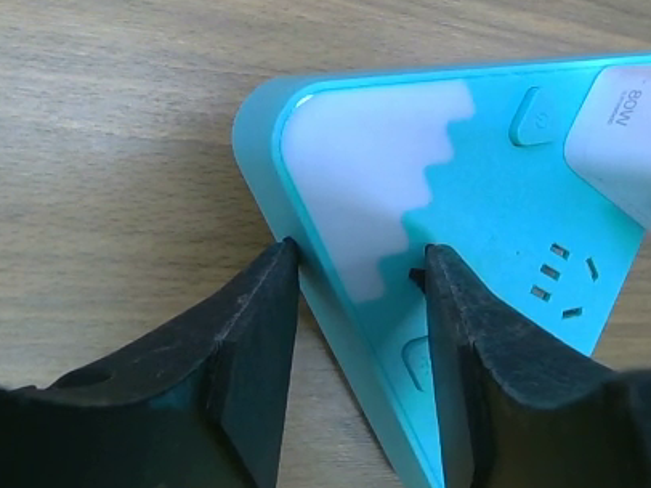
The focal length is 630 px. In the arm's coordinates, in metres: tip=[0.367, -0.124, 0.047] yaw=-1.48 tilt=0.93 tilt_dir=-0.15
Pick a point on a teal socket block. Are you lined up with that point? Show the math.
Teal socket block: at (504, 201)
Where the gripper would land if lowered vertically: (363, 255)
Offset right in the image ≈ 0.035 m
Offset up in the image ≈ 0.013 m
Image right, in the arm's axes = (cos(yaw), sin(yaw)) = (cos(-1.48), sin(-1.48)) = (0.091, -0.996)
Image up, in the arm's axes = (-sin(yaw), cos(yaw)) = (0.996, 0.091)
Move = offset right × image right + offset up × image up = 0.035 × (0.091, -0.996) + 0.013 × (0.996, 0.091) = (0.016, -0.034) m
Target = tip + move = (0.367, -0.124) + (0.016, -0.034) = (0.383, -0.158) m
Length of the move = √(0.016² + (-0.034)²) = 0.038 m
Lined up (within 0.02 m)? 0.038 ≥ 0.02, so no
